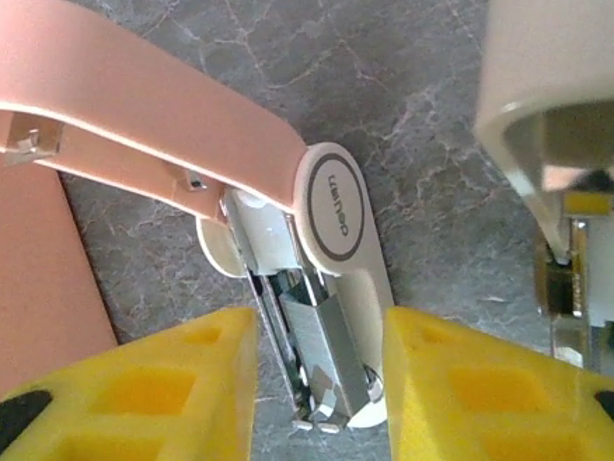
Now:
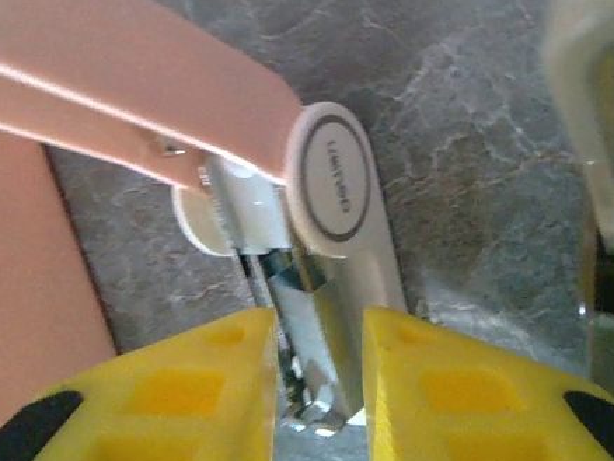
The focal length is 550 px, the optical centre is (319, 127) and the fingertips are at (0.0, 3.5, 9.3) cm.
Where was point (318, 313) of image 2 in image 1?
[322, 324]
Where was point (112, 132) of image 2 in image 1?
[151, 172]
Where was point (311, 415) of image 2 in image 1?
[317, 418]
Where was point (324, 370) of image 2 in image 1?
[328, 375]
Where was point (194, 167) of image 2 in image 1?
[215, 200]
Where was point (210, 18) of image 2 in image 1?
[223, 70]
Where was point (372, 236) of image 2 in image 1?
[367, 256]
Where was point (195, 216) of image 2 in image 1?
[214, 243]
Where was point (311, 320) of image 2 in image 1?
[316, 331]
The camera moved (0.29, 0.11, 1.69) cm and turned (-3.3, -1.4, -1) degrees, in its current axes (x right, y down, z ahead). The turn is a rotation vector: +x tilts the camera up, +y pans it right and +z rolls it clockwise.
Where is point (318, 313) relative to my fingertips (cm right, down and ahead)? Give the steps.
In image 1: (322, 324)
Lens distortion: small
Corrected for the turn = (322, 324) rotated by (3.3, 1.4, 1) degrees = (332, 289)
Parallax in y = 289 − 313 = -24 px
Pixels from centre = 289 − 127 = 162 px
Depth = (focal length × move down − pixels from centre × move ahead) / parallax = (550 × 0.11 − 162 × 1.69) / (-24) = (60.5 − 273.78) / (-24) = -213.28 / (-24) = 8.9 cm
Right of the camera = (x − centre x) × depth / focal length = (318 − 319) × 8.9 / 550 = 0.0 cm
Down from the camera = (y − centre y) × depth / focal length = (313 − 127) × 8.9 / 550 = 3.0 cm
Offset = (right, down, depth) − fingertips = (0.0, 3.0, 8.9) − (0.0, 3.5, 9.3) = (0.0, -0.5, -0.4) cm
Between the fingers? yes
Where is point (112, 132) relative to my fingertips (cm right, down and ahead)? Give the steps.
In image 1: (151, 172)
Lens distortion: small
Corrected for the turn = (151, 172) rotated by (3.3, 1.4, 1) degrees = (166, 137)
Parallax in x = 166 − 112 = 54 px
Pixels from centre = 166 − 319 = -153 px
Depth = (focal length × move right − pixels from centre × move ahead) / parallax = (550 × 0.29 − (-153) × 1.69) / 54 = (159.5 − (-258.57)) / 54 = 418.07 / 54 = 7.7 cm
Right of the camera = (x − centre x) × depth / focal length = (112 − 319) × 7.7 / 550 = -2.9 cm
Down from the camera = (y − centre y) × depth / focal length = (132 − 127) × 7.7 / 550 = 0.1 cm
Offset = (right, down, depth) − fingertips = (-2.9, 0.1, 7.7) − (0.0, 3.5, 9.3) = (-2.9, -3.4, -1.6) cm
Between the fingers? no
